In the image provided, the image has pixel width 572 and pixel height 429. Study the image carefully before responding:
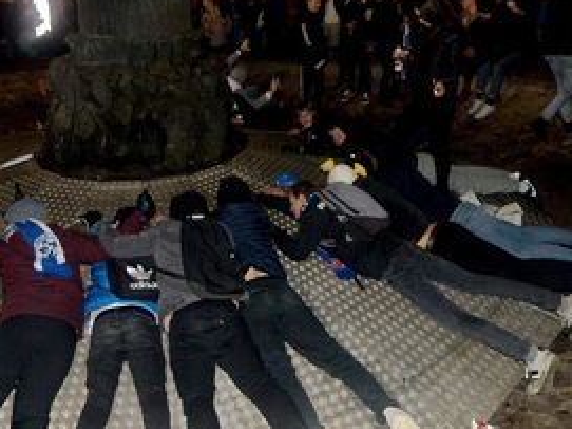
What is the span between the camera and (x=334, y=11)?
1215 cm

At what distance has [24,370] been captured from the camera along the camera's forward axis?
3742 mm

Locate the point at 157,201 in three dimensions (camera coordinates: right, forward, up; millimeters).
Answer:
(-1091, 5227, 120)

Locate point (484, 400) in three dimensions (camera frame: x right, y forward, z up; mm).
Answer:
(1224, 4417, -1143)

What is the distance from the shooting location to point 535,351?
448cm

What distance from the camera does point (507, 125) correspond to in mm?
10237

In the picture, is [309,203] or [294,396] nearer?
[294,396]

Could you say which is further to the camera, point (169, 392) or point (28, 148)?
point (28, 148)

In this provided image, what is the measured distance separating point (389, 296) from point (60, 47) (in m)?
9.88

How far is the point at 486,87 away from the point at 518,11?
128cm

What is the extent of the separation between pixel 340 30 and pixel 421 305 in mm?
8337

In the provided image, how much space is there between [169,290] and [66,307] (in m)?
0.66

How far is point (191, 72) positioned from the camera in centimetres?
563

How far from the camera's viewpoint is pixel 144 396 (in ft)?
12.4

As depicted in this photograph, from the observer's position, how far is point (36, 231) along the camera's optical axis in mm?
4151

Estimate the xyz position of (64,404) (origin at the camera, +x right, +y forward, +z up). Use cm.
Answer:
(-138, 394, -115)

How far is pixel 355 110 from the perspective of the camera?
11320 millimetres

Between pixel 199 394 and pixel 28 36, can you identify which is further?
pixel 28 36

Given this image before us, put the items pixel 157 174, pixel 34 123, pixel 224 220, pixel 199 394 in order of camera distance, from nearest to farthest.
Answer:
pixel 199 394 < pixel 224 220 < pixel 157 174 < pixel 34 123

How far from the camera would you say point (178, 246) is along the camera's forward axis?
4237mm

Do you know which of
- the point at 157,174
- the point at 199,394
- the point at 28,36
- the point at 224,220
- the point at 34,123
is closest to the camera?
the point at 199,394

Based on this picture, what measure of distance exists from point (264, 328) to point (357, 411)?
742 mm

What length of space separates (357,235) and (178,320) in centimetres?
149
